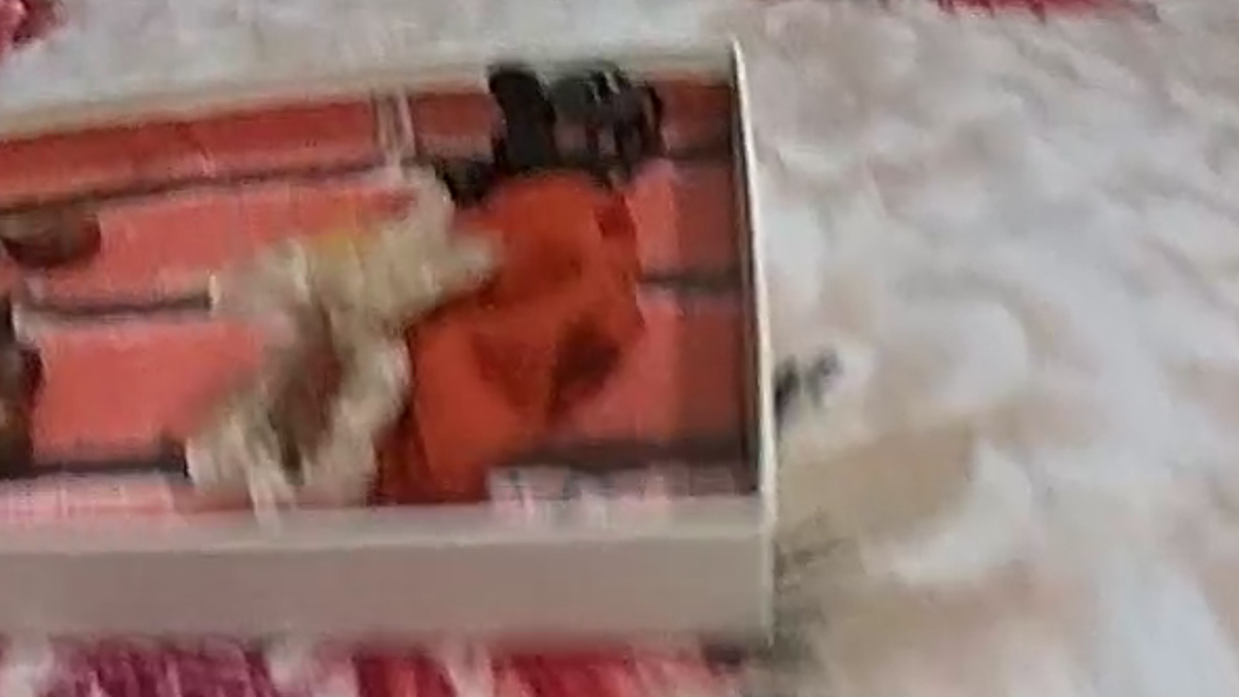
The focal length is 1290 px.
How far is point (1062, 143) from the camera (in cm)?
40.6
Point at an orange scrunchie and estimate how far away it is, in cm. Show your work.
Pixel: (545, 331)
Edge pixels: (427, 316), (597, 387)
Size in the image = √((597 − 427)² + (387 − 316)²) = 184 px
Actual size ≈ 4.0 cm
Distance = focal length × actual size / size in the image = 1290 × 4.0 / 184 = 28.0 cm
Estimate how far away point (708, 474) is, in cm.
29.3
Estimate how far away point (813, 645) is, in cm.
25.4
